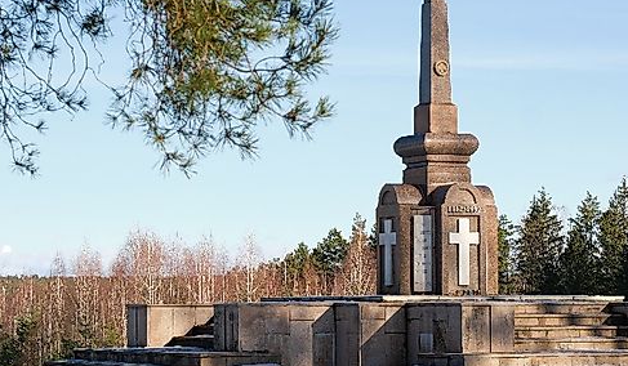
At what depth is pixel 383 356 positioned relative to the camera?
18.3 m

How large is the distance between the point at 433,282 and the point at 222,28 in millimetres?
15223

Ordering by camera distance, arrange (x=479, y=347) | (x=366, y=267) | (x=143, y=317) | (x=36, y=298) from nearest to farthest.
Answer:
(x=479, y=347), (x=143, y=317), (x=366, y=267), (x=36, y=298)

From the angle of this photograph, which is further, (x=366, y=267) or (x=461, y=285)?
(x=366, y=267)

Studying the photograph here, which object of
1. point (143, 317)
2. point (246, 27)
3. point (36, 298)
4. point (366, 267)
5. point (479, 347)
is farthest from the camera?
point (36, 298)

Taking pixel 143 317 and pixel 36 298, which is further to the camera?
pixel 36 298

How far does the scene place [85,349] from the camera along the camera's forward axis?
2077cm

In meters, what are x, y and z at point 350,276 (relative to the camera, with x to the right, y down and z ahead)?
(1.62, 4.19, 59.41)

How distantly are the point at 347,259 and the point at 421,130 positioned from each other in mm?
40172

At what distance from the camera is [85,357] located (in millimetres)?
20660

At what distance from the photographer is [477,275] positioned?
21.4 metres

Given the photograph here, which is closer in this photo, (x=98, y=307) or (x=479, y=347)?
(x=479, y=347)

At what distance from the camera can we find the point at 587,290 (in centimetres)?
4446

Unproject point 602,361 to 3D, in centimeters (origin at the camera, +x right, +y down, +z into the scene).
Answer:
(379, 235, 1724)

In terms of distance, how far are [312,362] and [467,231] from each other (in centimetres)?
464

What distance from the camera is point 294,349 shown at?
17.7m

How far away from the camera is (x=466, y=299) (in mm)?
19501

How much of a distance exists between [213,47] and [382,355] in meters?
12.2

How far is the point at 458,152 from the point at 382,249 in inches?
80.7

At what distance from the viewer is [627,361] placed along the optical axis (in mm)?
17427

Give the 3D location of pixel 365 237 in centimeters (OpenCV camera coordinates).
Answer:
(249, 264, 6389)

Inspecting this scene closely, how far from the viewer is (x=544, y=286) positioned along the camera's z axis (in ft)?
159

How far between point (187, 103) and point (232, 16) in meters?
0.65
